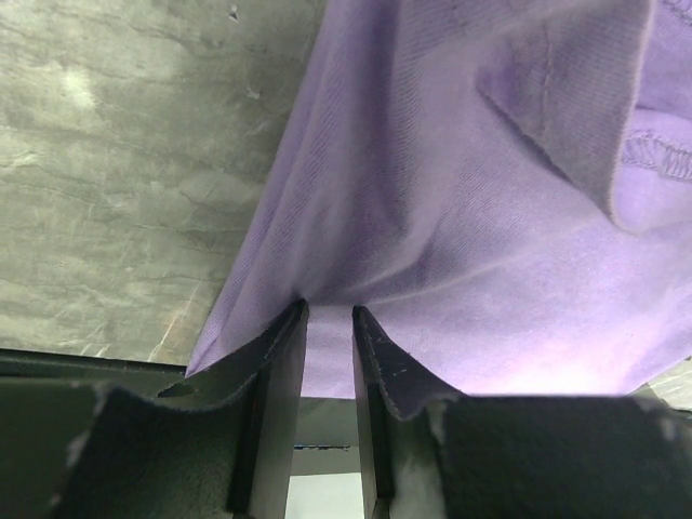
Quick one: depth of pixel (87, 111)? About 0.087 m.
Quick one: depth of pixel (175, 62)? About 0.084 m.
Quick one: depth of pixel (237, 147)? About 0.101 m.
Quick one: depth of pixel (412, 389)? About 0.076 m.
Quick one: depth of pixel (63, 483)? About 0.032 m.
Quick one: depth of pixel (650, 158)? About 0.120 m.
